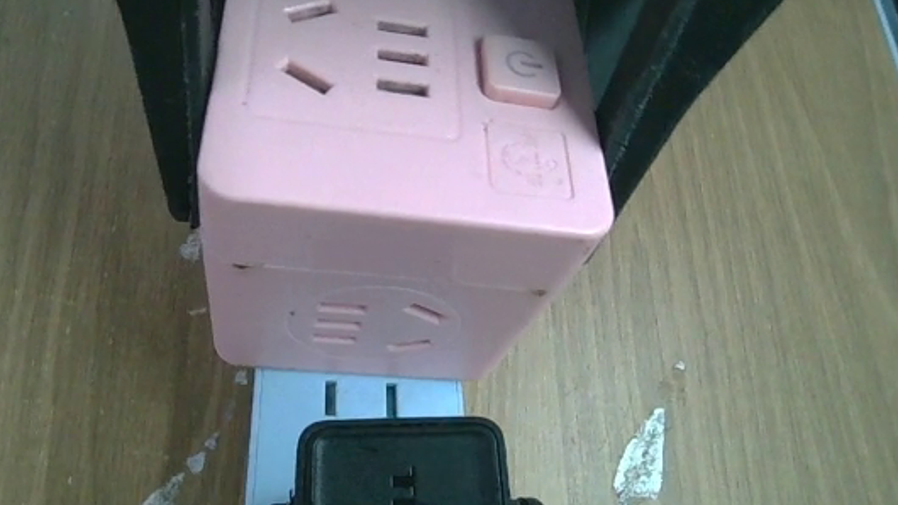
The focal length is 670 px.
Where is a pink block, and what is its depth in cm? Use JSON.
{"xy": [397, 214], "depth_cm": 8.8}
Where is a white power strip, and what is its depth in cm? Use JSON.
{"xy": [292, 400], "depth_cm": 13.0}
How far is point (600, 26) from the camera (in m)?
0.12
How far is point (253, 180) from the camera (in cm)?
8.6
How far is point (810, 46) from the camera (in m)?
0.26
